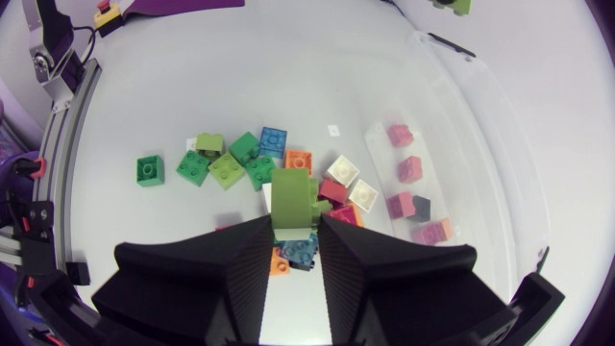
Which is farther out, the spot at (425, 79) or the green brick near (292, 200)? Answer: spot at (425, 79)
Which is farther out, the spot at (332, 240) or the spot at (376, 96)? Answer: spot at (376, 96)
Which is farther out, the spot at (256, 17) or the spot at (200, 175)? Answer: spot at (256, 17)
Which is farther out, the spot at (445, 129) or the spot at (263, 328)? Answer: spot at (263, 328)
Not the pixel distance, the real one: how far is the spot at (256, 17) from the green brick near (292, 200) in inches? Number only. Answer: 18.0
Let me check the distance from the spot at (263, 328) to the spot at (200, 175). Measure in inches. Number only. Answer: 7.5
